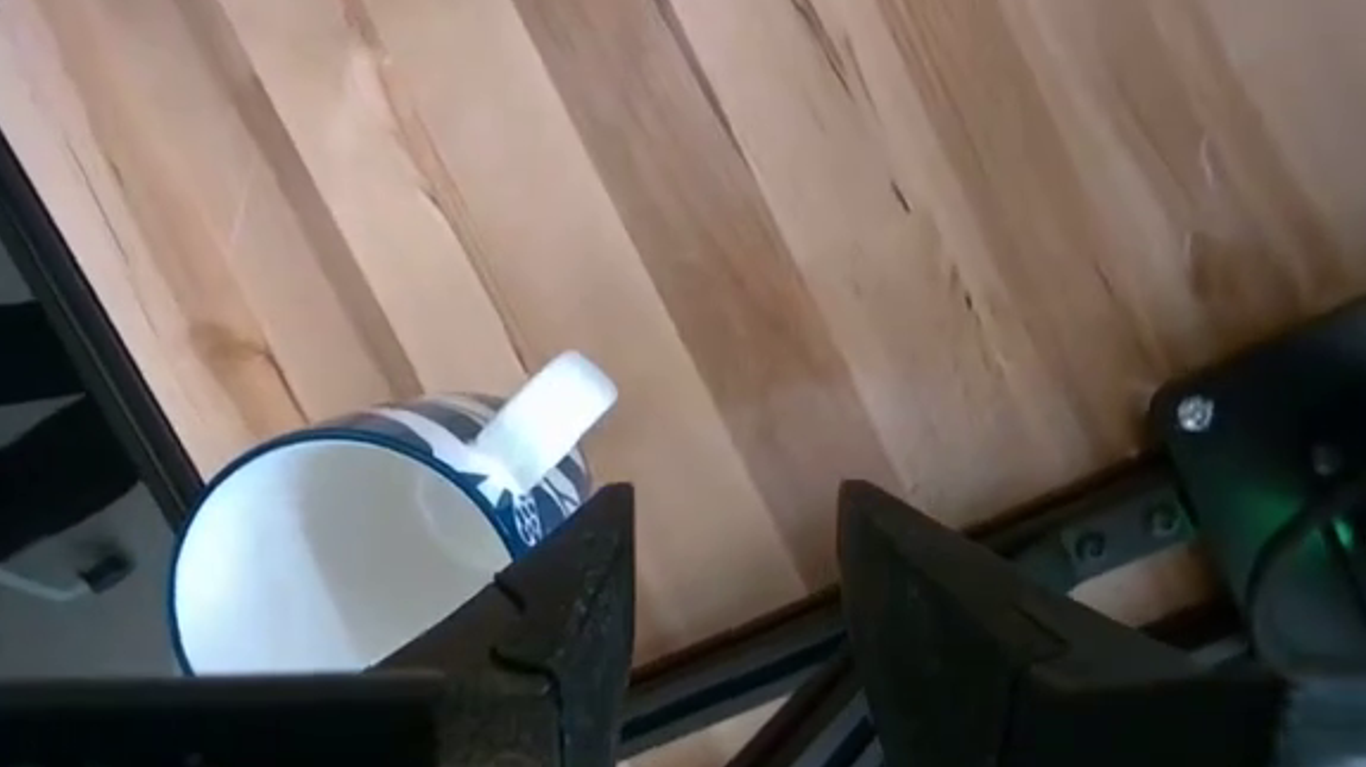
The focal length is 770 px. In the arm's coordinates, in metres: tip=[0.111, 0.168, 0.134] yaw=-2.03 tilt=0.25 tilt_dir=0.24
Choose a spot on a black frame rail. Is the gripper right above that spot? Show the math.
Black frame rail: at (67, 283)
Going straight down, the gripper lands at: (774, 367)
Offset right in the image ≈ -0.254 m
Offset up in the image ≈ 0.025 m
Image right, in the arm's axes = (cos(yaw), sin(yaw)) = (cos(-2.03), sin(-2.03)) = (-0.443, -0.896)
Image up, in the arm's axes = (-sin(yaw), cos(yaw)) = (0.896, -0.443)
Move = offset right × image right + offset up × image up = -0.254 × (-0.443, -0.896) + 0.025 × (0.896, -0.443) = (0.135, 0.217) m
Target = tip + move = (0.111, 0.168) + (0.135, 0.217) = (0.246, 0.385) m
Length of the move = √(0.135² + 0.217²) = 0.256 m
Lined up (within 0.02 m)? 0.256 ≥ 0.02, so no
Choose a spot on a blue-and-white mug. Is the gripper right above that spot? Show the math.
Blue-and-white mug: at (348, 559)
Going straight down, the gripper lands at: (774, 367)
Offset right in the image ≈ -0.118 m
Offset up in the image ≈ -0.050 m
Image right, in the arm's axes = (cos(yaw), sin(yaw)) = (cos(-2.03), sin(-2.03)) = (-0.443, -0.896)
Image up, in the arm's axes = (-sin(yaw), cos(yaw)) = (0.896, -0.443)
Move = offset right × image right + offset up × image up = -0.118 × (-0.443, -0.896) + (-0.050) × (0.896, -0.443) = (0.007, 0.128) m
Target = tip + move = (0.111, 0.168) + (0.007, 0.128) = (0.118, 0.296) m
Length of the move = √(0.007² + 0.128²) = 0.128 m
Lined up (within 0.02 m)? 0.128 ≥ 0.02, so no
